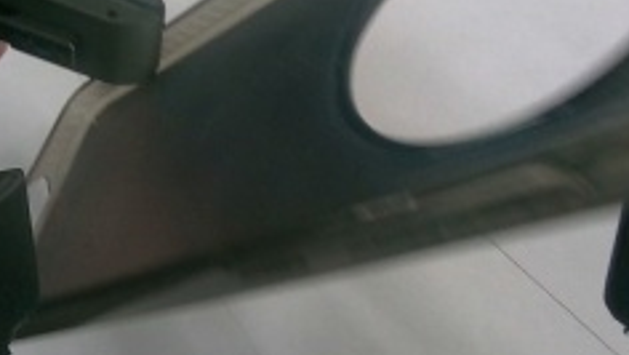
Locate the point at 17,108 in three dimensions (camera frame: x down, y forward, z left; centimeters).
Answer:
(-4.0, 32.2, 17.3)

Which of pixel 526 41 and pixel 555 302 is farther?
pixel 526 41

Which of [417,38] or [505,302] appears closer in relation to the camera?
[505,302]

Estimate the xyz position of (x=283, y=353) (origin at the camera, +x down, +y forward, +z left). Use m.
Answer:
(0.064, 0.212, 0.012)

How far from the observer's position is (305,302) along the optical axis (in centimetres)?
22.1

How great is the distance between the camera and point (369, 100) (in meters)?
0.27

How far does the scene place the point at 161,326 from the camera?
0.23 meters

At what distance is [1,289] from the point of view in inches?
2.99

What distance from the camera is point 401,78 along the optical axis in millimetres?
269

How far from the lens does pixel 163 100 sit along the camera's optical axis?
0.493 ft

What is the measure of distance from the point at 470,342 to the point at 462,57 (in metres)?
0.13

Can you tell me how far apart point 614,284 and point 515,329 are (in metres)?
0.11

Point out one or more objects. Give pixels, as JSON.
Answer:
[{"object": "case", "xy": [235, 137]}]

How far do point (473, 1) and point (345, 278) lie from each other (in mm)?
152

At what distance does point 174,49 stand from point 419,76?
14.1 cm

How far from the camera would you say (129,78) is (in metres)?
0.15

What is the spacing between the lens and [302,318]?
0.22 metres

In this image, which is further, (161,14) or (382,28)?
(382,28)
